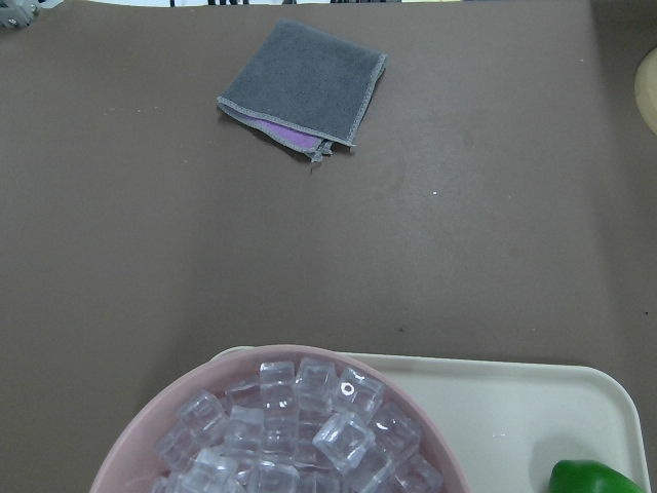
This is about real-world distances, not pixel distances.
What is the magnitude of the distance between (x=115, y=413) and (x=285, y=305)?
0.149 meters

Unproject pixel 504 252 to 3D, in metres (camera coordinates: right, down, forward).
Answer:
(0.142, 0.006, 0.386)

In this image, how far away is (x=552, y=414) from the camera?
0.336 meters

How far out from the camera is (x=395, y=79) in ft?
1.503

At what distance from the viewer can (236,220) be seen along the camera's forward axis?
0.410 m

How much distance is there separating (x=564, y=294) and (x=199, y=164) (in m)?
0.327

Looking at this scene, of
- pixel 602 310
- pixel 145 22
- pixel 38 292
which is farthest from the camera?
pixel 145 22

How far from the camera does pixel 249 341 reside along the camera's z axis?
37.0cm

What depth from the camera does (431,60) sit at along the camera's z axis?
464 mm

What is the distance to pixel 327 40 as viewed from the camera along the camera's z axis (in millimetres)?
466

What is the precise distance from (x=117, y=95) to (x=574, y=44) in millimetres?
451

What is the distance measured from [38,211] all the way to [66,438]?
0.199m

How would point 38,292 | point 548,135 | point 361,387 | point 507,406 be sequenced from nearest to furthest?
1. point 361,387
2. point 507,406
3. point 38,292
4. point 548,135

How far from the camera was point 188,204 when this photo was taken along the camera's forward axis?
418 millimetres

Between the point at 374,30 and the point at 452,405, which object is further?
the point at 374,30

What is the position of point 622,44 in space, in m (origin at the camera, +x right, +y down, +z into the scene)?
(0.284, -0.195, 0.459)

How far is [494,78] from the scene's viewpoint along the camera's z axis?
452 millimetres

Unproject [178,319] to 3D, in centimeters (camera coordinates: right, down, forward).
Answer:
(-12.1, 6.0, 37.9)

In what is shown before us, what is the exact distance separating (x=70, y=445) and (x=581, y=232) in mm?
429

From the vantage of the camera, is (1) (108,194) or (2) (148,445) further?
(1) (108,194)

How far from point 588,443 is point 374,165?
26.8cm

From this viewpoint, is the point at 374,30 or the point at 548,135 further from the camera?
the point at 374,30

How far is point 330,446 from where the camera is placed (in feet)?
0.819
